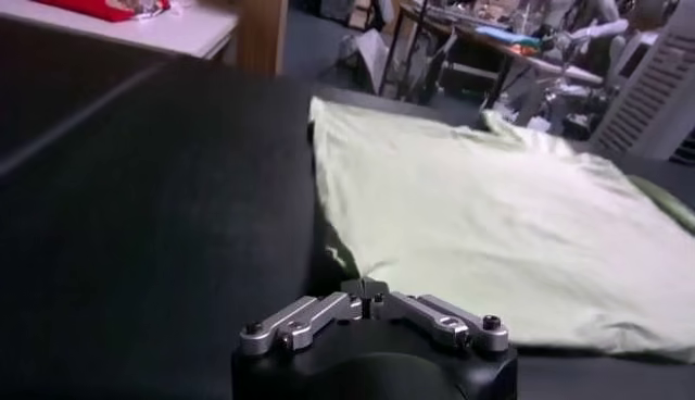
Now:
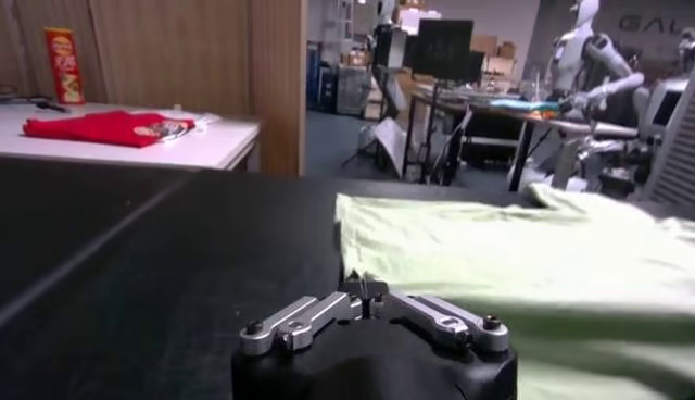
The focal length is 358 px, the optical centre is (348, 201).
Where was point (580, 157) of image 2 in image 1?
[547, 98]
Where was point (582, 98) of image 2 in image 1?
[565, 38]
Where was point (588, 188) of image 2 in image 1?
[550, 130]
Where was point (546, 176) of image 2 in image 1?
[513, 113]
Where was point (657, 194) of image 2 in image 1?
[601, 141]
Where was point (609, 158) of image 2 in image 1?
[571, 102]
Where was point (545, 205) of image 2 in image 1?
[491, 130]
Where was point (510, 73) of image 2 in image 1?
[506, 1]
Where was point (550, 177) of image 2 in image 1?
[515, 114]
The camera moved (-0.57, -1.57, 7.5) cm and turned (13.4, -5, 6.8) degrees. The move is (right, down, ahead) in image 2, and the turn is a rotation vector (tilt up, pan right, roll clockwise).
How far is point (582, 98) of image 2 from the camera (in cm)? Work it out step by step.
In image 1: (565, 38)
Lens distortion: small
With the camera's turn undone = (565, 38) rotated by (-13.4, 5, -6.8) degrees = (574, 100)
Disparity in x = 574 - 582 = -8 px, too small to triangulate
Depth by eye: about 235.7 cm
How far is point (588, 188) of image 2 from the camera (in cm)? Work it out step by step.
In image 1: (550, 130)
Lens distortion: small
With the camera's turn undone = (550, 130) rotated by (-13.4, 5, -6.8) degrees = (582, 187)
Disparity in x = 582 - 588 = -6 px, too small to triangulate
Depth by eye: about 301.0 cm
